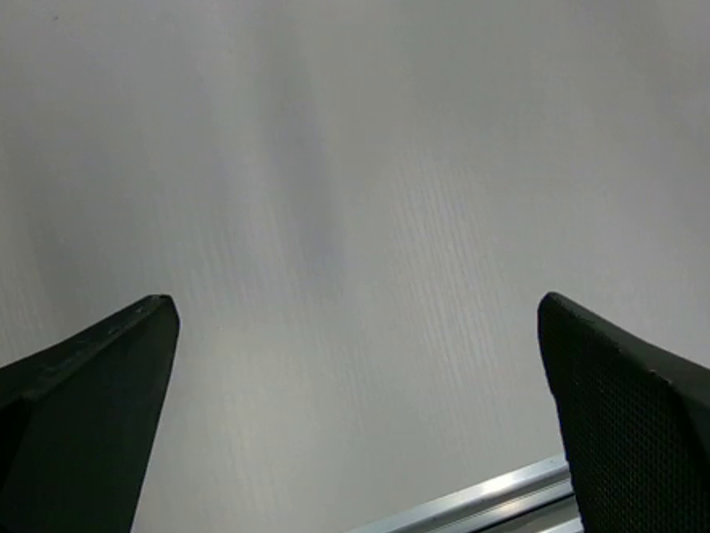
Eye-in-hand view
Is the camera closer to the point at 34,189 than to the point at 587,101? Yes or no?
Yes
Give me the range from the camera to the point at 358,32. Roughly is fine. Reply in plain English.
Roughly 34cm.
I'd like to know which is nearer the camera: the point at 594,335 or the point at 546,8. Reply in plain English.
Looks like the point at 594,335.
How far into the scene is the point at 192,346, counting from the camera? Roughly is fine. Reply in plain English.
I'd estimate 33cm.
What distance separates the point at 454,204 from the camera? Roughly is fine. Reply in plain English.
36cm.
Using depth, how far is the point at 34,189 from the point at 358,32? Roughly is fine. Reply in plain English.
approx 19cm
